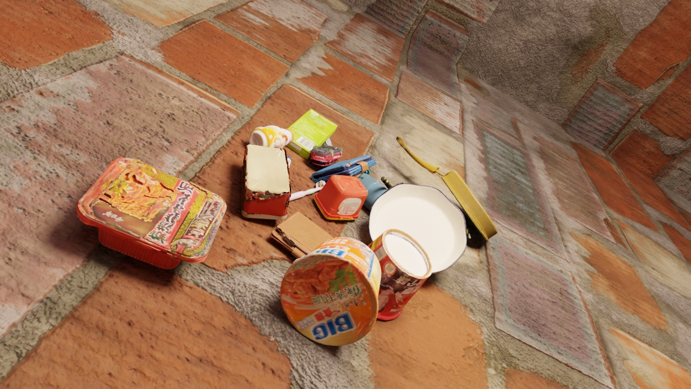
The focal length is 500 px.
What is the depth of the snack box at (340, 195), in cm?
103.6
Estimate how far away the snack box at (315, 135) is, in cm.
122.3
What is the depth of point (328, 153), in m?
1.157
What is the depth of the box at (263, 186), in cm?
94.2
